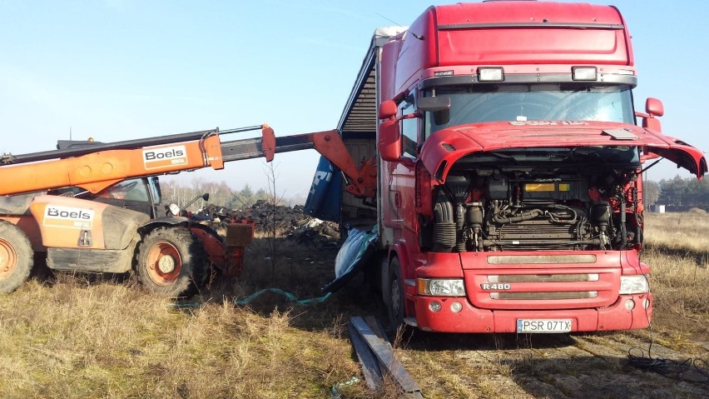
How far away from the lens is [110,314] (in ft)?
23.3

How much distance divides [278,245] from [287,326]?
35.2 ft

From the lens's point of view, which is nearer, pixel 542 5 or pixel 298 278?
pixel 542 5

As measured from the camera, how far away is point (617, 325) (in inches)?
225

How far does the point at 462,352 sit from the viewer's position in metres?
6.15

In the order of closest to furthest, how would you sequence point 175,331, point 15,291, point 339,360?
point 339,360 < point 175,331 < point 15,291

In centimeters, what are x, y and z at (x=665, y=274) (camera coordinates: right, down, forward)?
(527, 127, 1005)

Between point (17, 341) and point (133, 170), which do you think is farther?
point (133, 170)

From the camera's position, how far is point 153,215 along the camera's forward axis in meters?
10.4

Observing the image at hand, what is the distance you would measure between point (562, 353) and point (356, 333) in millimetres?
2240

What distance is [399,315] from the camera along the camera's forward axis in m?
6.58

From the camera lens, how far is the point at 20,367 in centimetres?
528

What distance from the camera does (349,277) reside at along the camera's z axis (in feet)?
27.0

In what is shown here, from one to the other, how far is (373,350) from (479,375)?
1093 mm

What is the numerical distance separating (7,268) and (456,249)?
7.45m

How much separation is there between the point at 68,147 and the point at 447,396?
27.4 feet

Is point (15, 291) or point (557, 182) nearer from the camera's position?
point (557, 182)

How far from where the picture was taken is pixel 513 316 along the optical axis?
565 centimetres

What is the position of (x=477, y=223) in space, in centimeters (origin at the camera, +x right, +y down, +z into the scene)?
(120, 24, 579)

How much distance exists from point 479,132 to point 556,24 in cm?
174

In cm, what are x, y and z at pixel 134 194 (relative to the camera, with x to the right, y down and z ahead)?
(-383, -9, 1033)

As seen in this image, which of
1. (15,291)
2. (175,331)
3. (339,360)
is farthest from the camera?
(15,291)

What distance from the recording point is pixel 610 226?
5984mm
